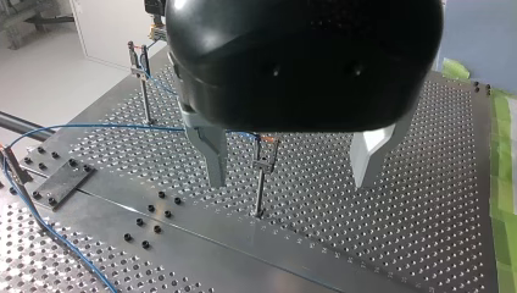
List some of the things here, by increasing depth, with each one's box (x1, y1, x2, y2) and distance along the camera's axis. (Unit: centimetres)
metal plate: [33, 159, 94, 210], 58.9 cm
metal plate: [45, 74, 496, 293], 62.2 cm
green tape: [441, 59, 471, 82], 103.9 cm

